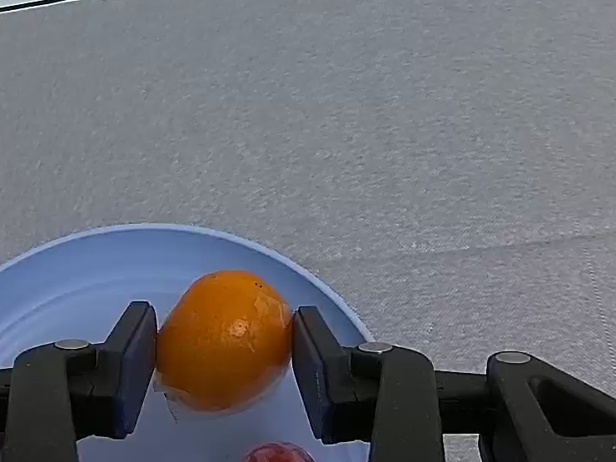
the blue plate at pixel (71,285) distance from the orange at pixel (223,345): 13.5 cm
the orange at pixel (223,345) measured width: 2.9 cm
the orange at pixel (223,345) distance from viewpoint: 13.5 cm
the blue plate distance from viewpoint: 25.3 cm
